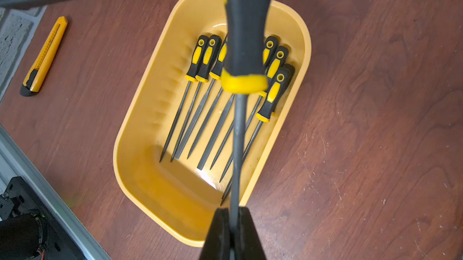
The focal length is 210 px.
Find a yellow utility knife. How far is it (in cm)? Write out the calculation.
Position in the image: (33, 81)
Opposite edges: (26, 96), (63, 16)
Apparent size = √((63 − 26)² + (96 − 16)²) = 88 px
True size ≈ 15.4 cm
Distance = focal length × true size / apparent size = 210 × 15.4 / 88 = 36.8 cm
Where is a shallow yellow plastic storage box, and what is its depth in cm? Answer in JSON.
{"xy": [177, 192], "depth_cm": 27.4}
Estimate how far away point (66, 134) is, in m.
0.368
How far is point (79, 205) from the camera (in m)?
0.342
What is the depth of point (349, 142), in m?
0.237
